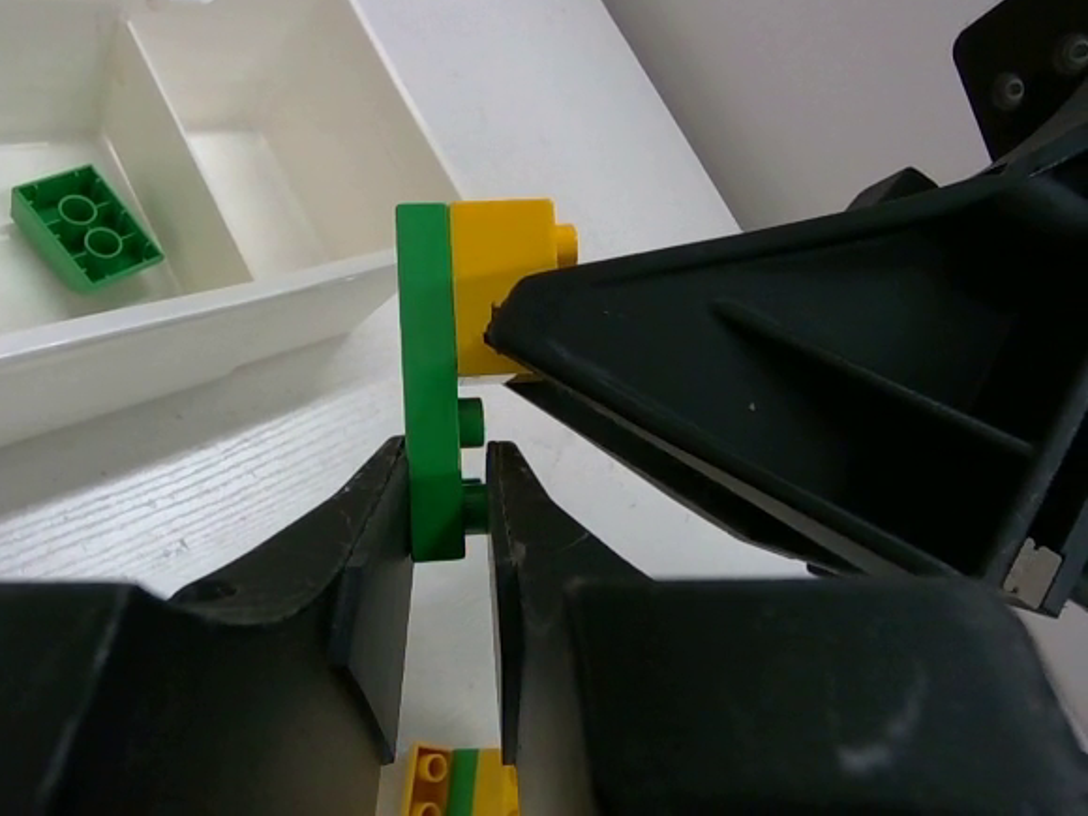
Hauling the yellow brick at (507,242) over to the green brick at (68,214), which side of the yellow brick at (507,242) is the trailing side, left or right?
right
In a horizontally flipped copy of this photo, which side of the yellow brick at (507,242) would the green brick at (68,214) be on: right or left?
right
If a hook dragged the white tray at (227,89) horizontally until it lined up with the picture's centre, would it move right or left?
right
